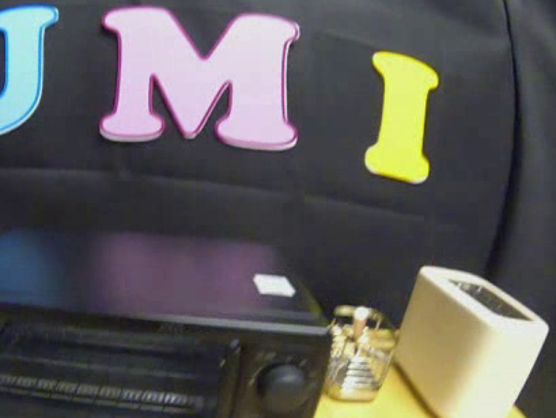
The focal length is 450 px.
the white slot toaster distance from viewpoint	18.9 in
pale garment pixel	Can't see any pale garment
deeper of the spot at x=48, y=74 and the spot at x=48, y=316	The spot at x=48, y=74
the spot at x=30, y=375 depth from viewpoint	14.3 in
